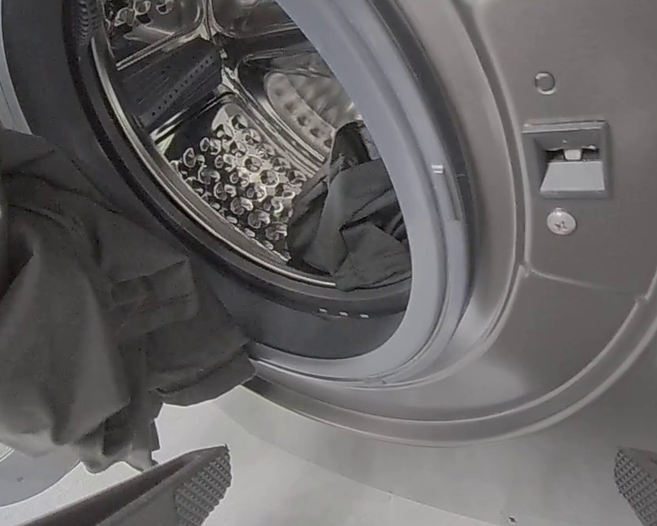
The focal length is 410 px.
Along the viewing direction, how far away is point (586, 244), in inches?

4.3 in.

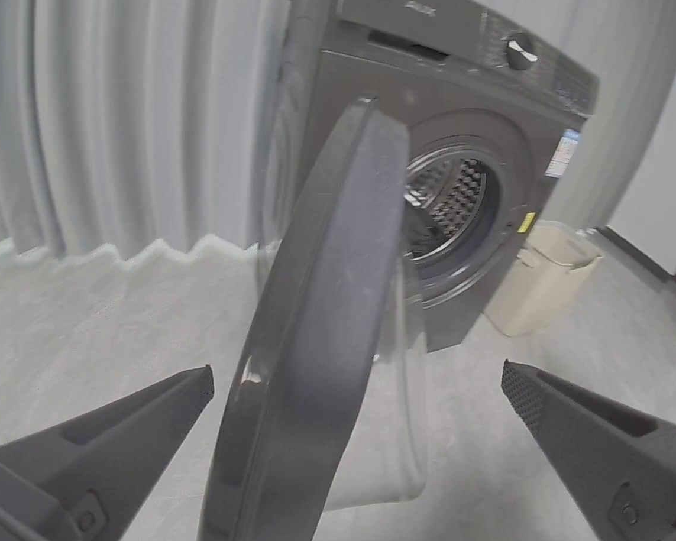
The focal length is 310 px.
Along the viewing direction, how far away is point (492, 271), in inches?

28.7 in.

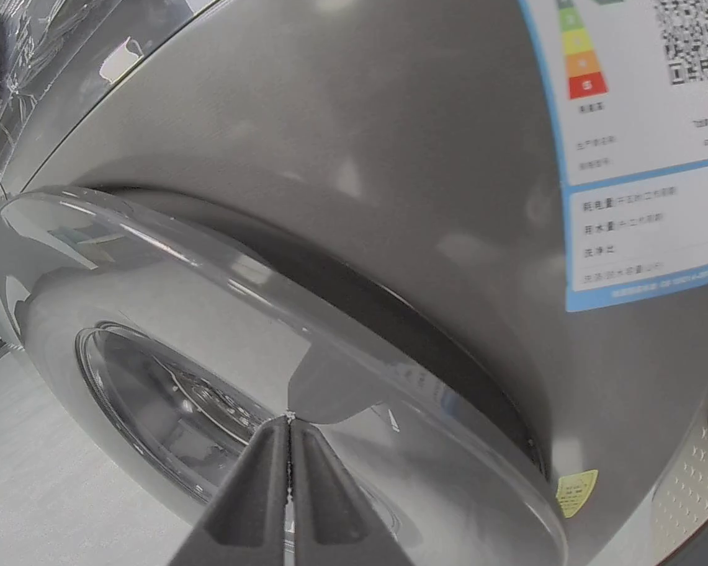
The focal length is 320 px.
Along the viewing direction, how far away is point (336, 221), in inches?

3.7 in.

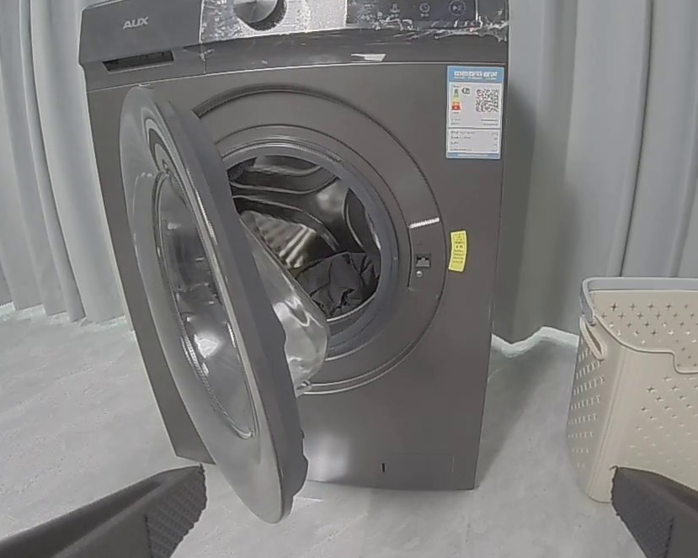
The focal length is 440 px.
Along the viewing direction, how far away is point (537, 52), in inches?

34.5 in.

